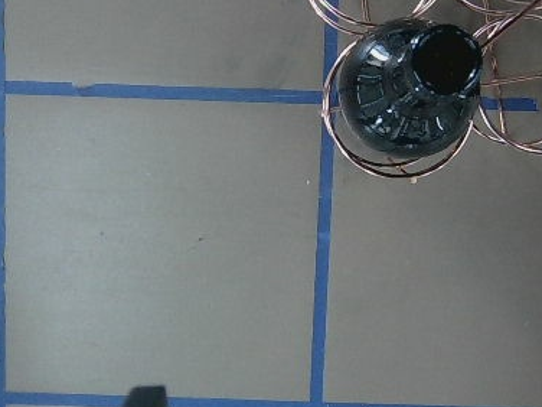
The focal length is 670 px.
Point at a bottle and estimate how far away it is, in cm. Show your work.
Position in the image: (392, 113)
Edges: (403, 158), (414, 19)
Apparent span = sqrt((414 - 403)^2 + (158 - 19)^2) = 139 px
Actual span: about 7.0 cm
Depth = focal length * actual span / apparent span = 670 * 7.0 / 139 = 33.7 cm
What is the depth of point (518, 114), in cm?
49.3
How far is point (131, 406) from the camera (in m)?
0.133
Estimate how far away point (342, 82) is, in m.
0.340
